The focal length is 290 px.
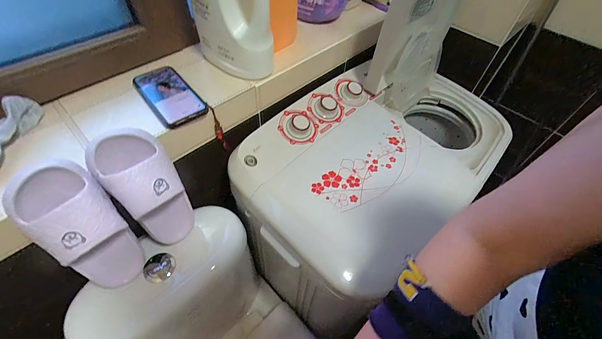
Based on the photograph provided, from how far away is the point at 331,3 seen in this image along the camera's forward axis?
0.69 meters

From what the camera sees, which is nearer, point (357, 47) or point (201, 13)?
point (201, 13)

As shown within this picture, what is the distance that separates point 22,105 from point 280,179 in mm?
441

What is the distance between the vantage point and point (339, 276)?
572 mm

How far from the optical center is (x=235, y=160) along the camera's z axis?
0.59 metres

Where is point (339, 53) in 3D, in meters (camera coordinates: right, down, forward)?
(0.099, -0.292, 0.737)

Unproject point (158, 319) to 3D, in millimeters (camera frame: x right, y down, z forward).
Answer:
(-273, 288, 558)

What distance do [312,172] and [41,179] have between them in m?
0.42

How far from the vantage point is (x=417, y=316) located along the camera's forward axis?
1.112 ft

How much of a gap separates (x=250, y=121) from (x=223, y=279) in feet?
1.21

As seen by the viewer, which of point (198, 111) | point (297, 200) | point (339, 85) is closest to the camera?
point (198, 111)

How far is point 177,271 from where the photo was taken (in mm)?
606

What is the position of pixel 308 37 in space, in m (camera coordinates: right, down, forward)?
(0.020, -0.349, 0.769)

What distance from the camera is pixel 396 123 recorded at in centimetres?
69.8

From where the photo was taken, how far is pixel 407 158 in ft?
2.09

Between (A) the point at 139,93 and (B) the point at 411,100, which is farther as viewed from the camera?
(B) the point at 411,100

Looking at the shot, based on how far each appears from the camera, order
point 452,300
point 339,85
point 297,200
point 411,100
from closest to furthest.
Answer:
point 452,300
point 297,200
point 339,85
point 411,100

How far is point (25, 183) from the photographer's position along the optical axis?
373mm

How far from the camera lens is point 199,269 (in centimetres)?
63.6

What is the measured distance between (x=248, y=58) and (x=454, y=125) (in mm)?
685

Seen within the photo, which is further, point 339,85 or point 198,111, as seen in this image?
point 339,85

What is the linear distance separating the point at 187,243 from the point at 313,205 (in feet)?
0.96

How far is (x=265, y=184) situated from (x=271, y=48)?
259mm
